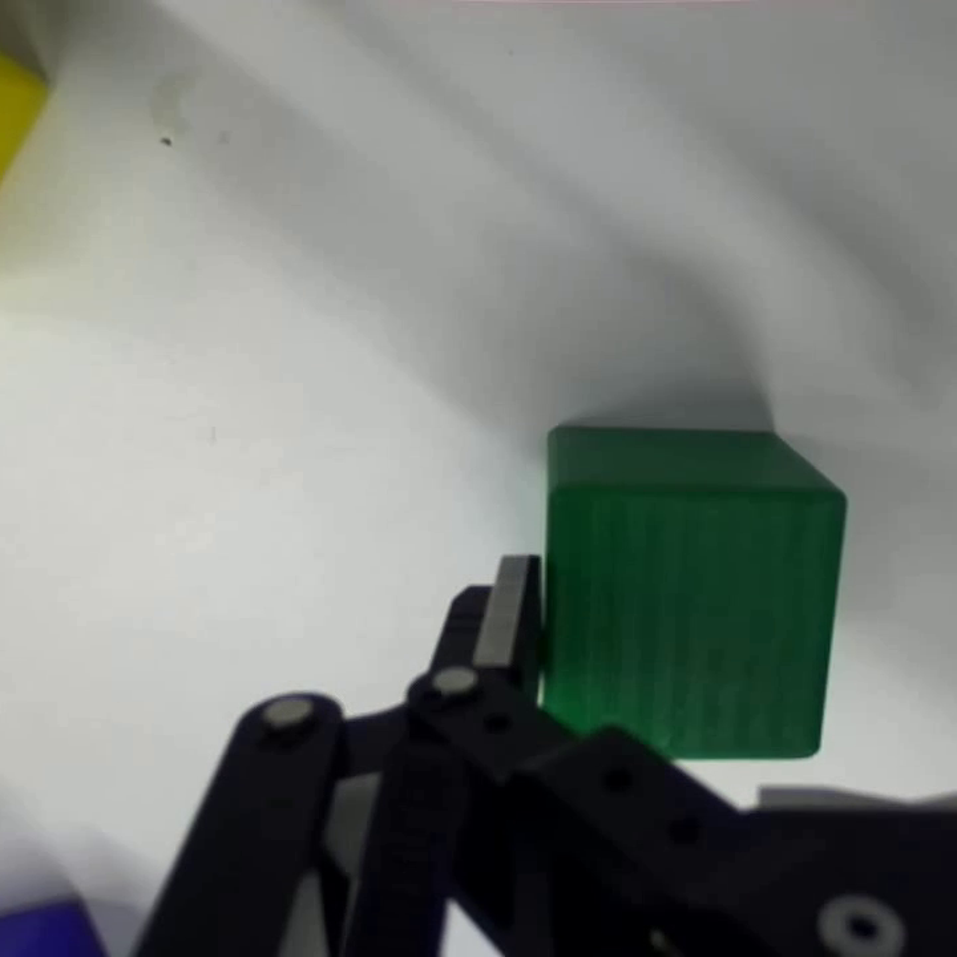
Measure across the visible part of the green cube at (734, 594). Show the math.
Physical size ≈ 4.9 cm
Endpoints: (546, 589), (836, 598)
Size in the image = √((836 − 546)² + (598 − 589)²) = 290 px
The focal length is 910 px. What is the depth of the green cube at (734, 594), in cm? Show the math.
Distance from the camera = focal length × physical size / size in the image = 910 × 4.9 / 290 = 15.4 cm
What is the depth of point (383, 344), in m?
0.188
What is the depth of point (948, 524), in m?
0.208
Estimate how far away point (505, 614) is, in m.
0.135
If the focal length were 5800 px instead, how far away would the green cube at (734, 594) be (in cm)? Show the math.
Distance from the camera = focal length × physical size / size in the image = 5800 × 4.9 / 290 = 98.0 cm
